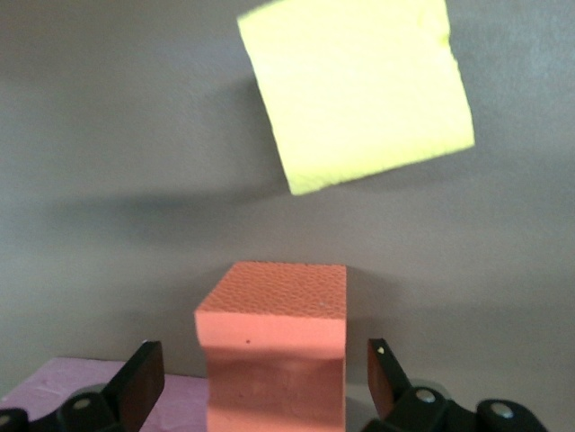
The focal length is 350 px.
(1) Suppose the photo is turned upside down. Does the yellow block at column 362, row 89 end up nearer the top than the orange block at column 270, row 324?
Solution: no
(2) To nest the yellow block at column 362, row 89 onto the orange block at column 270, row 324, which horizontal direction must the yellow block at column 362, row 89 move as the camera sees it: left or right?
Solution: left
